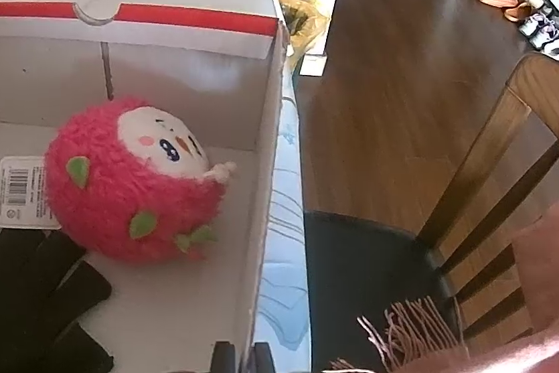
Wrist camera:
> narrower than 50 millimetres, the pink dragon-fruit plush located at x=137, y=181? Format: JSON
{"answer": false}
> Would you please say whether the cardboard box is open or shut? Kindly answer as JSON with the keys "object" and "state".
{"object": "cardboard box", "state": "open"}
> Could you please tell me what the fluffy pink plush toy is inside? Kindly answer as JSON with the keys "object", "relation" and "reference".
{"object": "fluffy pink plush toy", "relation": "in", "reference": "cardboard box"}
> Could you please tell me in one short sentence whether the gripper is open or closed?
The gripper looks nearly closed, with its dark tips close together.
